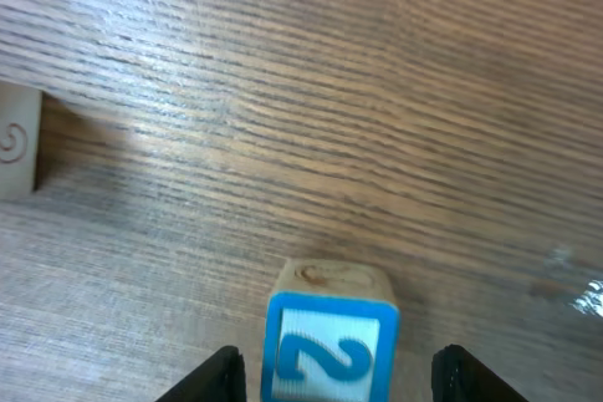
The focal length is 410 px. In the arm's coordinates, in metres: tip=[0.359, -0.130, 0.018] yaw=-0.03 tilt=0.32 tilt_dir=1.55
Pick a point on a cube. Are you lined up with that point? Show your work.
Cube: at (332, 310)
Where the gripper would land: (341, 368)
Gap right in the picture ~ -0.001 m
Gap up in the picture ~ 0.016 m
Picture right, in the arm's axes = (cos(yaw), sin(yaw)) = (cos(-0.03), sin(-0.03)) = (1.000, -0.030)
Picture up, in the arm's axes = (-sin(yaw), cos(yaw)) = (0.030, 1.000)
Move = gap right * picture right + gap up * picture up = -0.001 * (1.000, -0.030) + 0.016 * (0.030, 1.000) = (-0.001, 0.016) m
Goal = tip + move = (0.359, -0.130) + (-0.001, 0.016) = (0.358, -0.114) m
Distance to move = sqrt((-0.001)**2 + 0.016**2) = 0.016 m
Lined up (within 0.02 m)? 0.016 < 0.02, so yes
